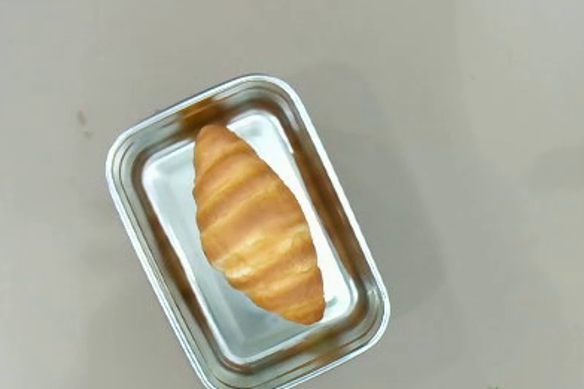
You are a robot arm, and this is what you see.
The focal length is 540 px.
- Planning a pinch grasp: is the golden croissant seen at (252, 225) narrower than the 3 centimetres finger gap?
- no
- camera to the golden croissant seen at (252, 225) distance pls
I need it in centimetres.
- 32.8 centimetres
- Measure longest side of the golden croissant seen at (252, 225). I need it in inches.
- 4.8 inches
